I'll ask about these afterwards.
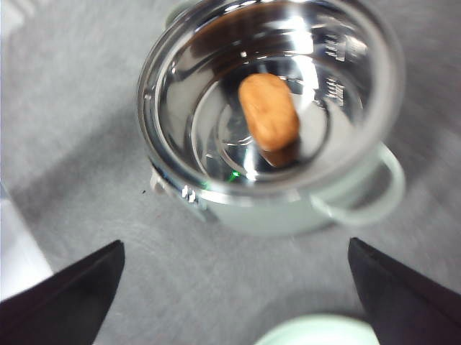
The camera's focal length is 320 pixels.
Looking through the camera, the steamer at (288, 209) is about 10.1 inches away.
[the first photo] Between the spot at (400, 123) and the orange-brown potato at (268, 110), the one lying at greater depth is the spot at (400, 123).
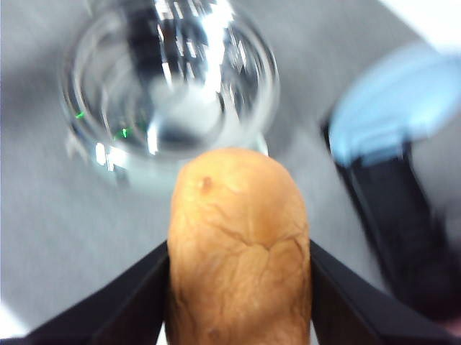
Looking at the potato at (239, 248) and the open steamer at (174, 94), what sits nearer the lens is the potato.
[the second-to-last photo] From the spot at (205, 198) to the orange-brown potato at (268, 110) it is 4.4 inches.
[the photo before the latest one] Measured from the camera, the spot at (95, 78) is 21.0 inches away.
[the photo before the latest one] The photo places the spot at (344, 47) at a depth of 12.4 inches.
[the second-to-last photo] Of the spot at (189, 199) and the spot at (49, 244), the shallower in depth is the spot at (189, 199).
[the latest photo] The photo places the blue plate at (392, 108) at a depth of 18.4 inches.
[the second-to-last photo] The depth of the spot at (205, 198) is 10.4 inches.
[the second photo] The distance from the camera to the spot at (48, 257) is 16.3 inches.
